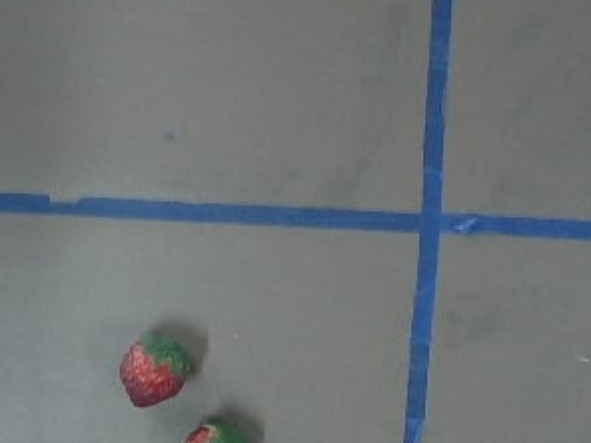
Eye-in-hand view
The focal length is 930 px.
The estimated depth of the point at (108,174) from the camera is 454 millimetres.
The estimated depth of the point at (448,314) from the camera is 465 millimetres.
The estimated depth of the point at (368,110) from the camera is 453 millimetres.
The estimated depth of the point at (520,440) from the camera is 473 millimetres.
The estimated depth of the point at (294,26) from the camera is 448 millimetres.
The estimated depth of the point at (574,86) from the camera is 454 millimetres.
The camera sees the point at (392,402) at a depth of 469 millimetres.
